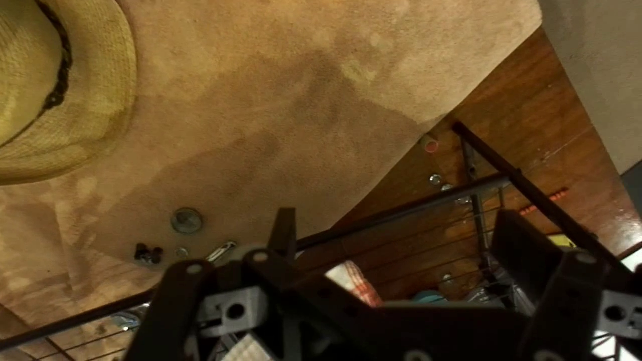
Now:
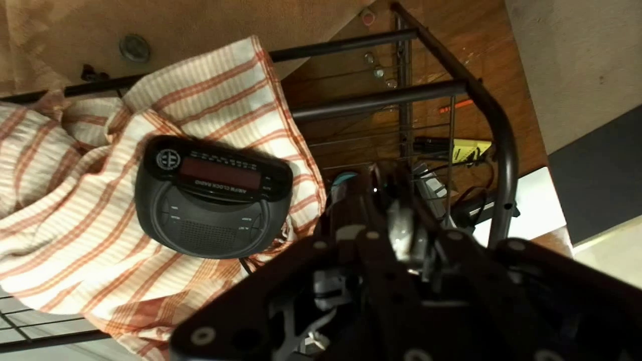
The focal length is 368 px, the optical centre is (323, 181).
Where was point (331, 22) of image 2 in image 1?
[389, 155]
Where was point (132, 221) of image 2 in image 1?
out of view
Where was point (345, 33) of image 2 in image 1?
[405, 161]
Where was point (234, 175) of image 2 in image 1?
out of view
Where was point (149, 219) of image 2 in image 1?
out of view
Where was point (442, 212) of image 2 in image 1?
hidden
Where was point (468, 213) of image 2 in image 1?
hidden
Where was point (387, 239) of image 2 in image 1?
on the gripper
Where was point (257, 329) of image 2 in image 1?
on the gripper
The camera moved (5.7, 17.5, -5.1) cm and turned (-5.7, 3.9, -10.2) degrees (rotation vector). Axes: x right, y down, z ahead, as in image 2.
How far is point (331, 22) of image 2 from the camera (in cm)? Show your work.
Match in image 1: (389, 155)
Lens distortion: small
With the camera's turn undone = (389, 155) rotated by (5.7, -3.9, 10.2) degrees = (371, 128)
Disparity in y = 128 − 22 = 106 px
Pixels from centre = 128 − 181 = -53 px
Depth = (focal length × move down − pixels from centre × move ahead) ÷ disparity = (368 × 17.5 − (-53) × (-5.1)) ÷ 106 = (6440 − 270.3) ÷ 106 = 6169.7 ÷ 106 = 58.2 cm
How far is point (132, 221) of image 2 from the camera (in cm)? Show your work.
Match in image 1: out of view, so can't triangulate
Estimated depth ≈ 34.5 cm
